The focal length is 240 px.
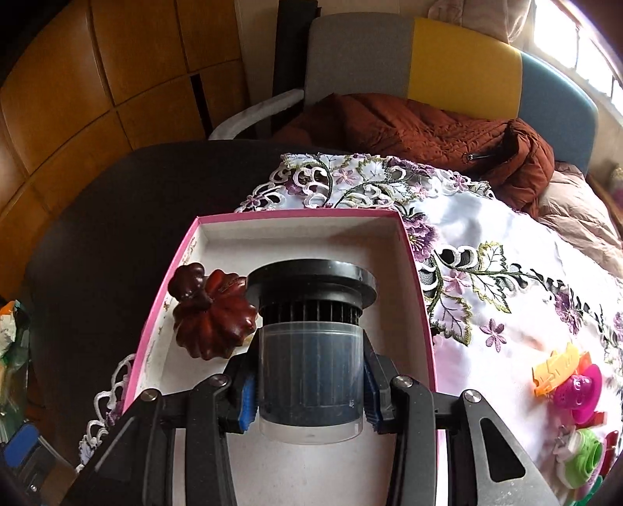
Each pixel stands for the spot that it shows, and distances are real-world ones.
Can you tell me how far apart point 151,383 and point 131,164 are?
573 millimetres

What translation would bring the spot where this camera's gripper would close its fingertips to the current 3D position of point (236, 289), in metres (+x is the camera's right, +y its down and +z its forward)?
(-0.048, -0.026, 0.020)

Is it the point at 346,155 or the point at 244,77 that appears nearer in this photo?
the point at 346,155

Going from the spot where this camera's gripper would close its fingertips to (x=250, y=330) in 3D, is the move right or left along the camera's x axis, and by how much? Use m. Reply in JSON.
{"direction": "left", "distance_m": 0.037}

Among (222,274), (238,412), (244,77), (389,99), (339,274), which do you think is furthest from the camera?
(244,77)

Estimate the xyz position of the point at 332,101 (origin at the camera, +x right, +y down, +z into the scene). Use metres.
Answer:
(0.066, -0.504, 0.575)

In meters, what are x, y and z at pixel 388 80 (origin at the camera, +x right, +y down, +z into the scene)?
(0.254, -0.620, 0.559)

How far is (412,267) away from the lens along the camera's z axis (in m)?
0.16

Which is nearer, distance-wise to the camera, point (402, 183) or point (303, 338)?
point (303, 338)

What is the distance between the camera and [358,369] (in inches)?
3.28

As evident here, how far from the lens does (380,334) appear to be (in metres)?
0.16

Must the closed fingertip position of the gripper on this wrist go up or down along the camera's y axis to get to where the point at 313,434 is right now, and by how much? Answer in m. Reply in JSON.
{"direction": "down", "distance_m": 0.020}

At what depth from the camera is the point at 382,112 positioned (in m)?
0.48

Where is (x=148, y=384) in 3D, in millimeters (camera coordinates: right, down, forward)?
(-119, 83, 132)

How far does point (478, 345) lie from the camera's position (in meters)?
0.14

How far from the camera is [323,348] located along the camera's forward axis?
7.9 centimetres

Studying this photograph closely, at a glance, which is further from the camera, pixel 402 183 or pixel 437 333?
pixel 402 183

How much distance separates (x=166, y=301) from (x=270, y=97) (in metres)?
1.32

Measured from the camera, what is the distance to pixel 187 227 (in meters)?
0.25

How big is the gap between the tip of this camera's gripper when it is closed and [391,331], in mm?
62

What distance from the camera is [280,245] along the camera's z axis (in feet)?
0.70

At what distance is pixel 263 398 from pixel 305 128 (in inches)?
27.42

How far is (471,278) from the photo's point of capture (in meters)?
0.18

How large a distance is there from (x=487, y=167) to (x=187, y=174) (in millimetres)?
601

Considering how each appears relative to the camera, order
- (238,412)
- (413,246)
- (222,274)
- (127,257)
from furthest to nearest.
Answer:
1. (127,257)
2. (413,246)
3. (222,274)
4. (238,412)

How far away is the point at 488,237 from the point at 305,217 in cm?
20.1

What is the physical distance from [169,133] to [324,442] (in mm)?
1108
